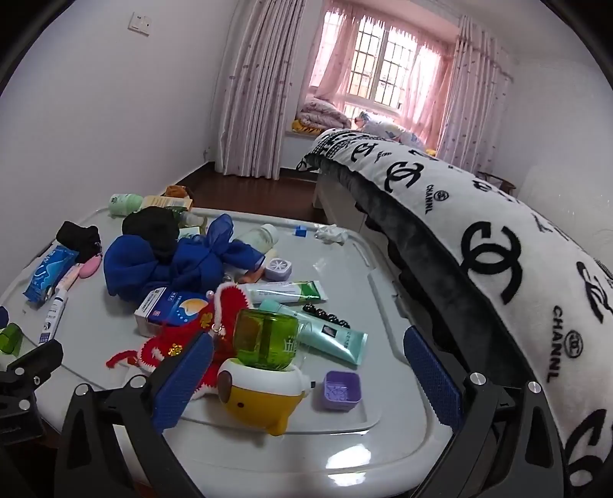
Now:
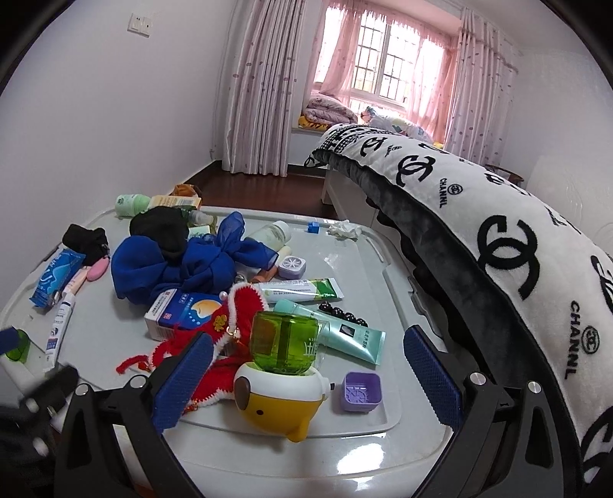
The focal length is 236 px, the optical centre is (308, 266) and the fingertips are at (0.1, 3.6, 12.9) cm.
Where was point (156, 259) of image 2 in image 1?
[147, 258]
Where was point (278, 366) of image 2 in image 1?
[259, 362]
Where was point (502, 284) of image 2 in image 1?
[484, 289]
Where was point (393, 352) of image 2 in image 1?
[375, 353]
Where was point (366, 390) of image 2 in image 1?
[346, 389]
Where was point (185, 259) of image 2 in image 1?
[175, 259]
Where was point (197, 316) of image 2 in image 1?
[184, 314]
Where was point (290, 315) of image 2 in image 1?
[272, 313]
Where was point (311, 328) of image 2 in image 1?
[291, 326]
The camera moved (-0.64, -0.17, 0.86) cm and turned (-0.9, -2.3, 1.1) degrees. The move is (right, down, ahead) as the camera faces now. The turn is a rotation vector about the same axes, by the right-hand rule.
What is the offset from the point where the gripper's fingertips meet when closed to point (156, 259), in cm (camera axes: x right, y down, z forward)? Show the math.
In image 1: (147, 258)
Lens distortion: too large to triangulate
Depth ≈ 20.7 cm
Right of the camera ≈ -15.7 cm
Down from the camera ≈ -0.7 cm
Offset = (right, down, depth) - fingertips = (-15.7, -0.7, 20.7) - (0.1, 3.6, 12.9) = (-15.8, -4.3, 7.8) cm
If I closed now, would that point be between the fingertips? no
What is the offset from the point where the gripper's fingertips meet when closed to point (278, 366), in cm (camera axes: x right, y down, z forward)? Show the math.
In image 1: (259, 362)
Lens distortion: small
With the camera's turn undone = (259, 362) rotated by (0.9, 2.3, -1.1) degrees = (271, 358)
Shift in y = 358 - 366 = -8 px, too small to triangulate
Depth ≈ 13.7 cm
Right of the camera ≈ -1.9 cm
Down from the camera ≈ 6.3 cm
Offset = (right, down, depth) - fingertips = (-1.9, 6.3, 13.7) - (0.1, 3.6, 12.9) = (-2.0, 2.7, 0.8) cm
If I closed now, would that point be between the fingertips? no
